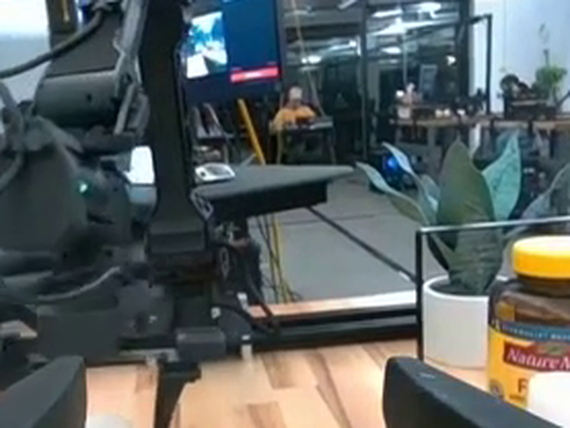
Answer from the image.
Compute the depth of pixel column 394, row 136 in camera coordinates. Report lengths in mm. Depth: 5441 millimetres.
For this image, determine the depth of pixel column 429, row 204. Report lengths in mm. It's about 702 millimetres away.
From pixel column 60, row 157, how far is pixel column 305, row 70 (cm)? roughly 506.1 centimetres
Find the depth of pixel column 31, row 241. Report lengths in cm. I'd say 36.6 centimetres.
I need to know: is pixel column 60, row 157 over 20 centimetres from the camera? Yes
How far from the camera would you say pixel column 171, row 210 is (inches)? The camera is 20.6 inches from pixel column 171, row 210.
